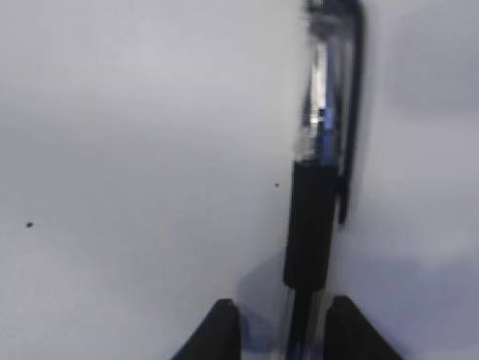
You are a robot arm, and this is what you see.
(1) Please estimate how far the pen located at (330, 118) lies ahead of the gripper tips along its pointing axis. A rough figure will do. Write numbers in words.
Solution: One centimetre.
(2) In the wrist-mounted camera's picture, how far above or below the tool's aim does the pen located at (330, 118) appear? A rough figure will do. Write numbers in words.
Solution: Five centimetres up.
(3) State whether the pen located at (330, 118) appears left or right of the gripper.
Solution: Right.
